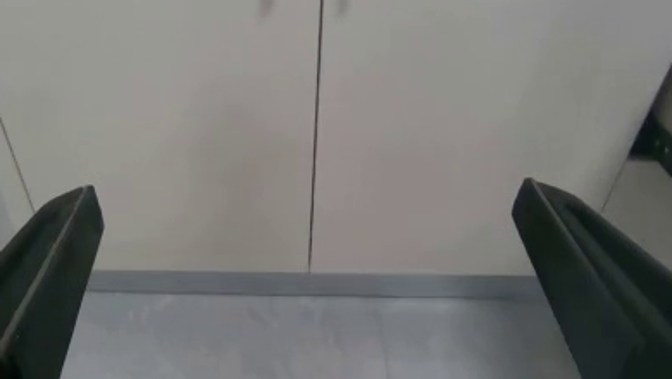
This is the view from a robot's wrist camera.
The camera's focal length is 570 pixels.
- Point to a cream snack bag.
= Not in view.
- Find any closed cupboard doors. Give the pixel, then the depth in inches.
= (329, 66), 27.0 inches
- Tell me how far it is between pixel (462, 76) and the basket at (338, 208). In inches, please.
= Not in this picture.
